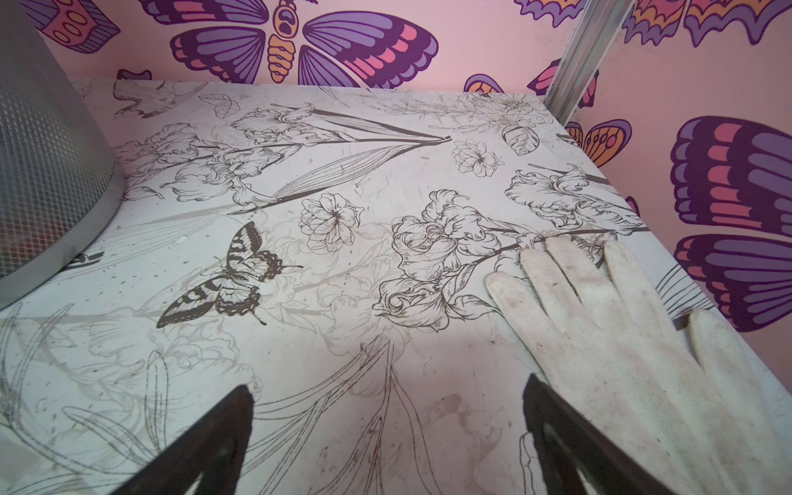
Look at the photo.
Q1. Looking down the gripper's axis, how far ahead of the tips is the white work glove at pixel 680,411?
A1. 4.2 cm

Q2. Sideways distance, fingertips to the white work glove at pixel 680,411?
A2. 16.8 cm to the right

